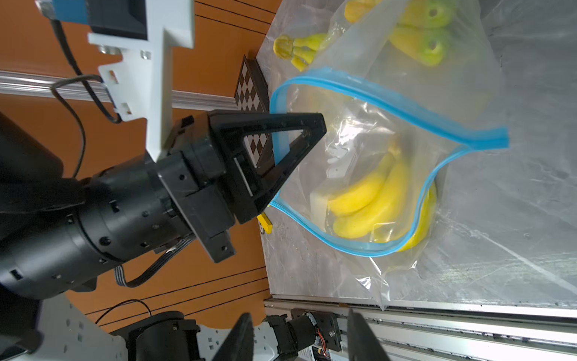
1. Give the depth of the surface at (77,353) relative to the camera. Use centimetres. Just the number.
23.4
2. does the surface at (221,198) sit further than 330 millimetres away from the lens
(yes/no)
no
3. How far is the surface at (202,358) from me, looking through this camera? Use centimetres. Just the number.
38.0
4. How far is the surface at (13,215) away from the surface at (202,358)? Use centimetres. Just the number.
34.2
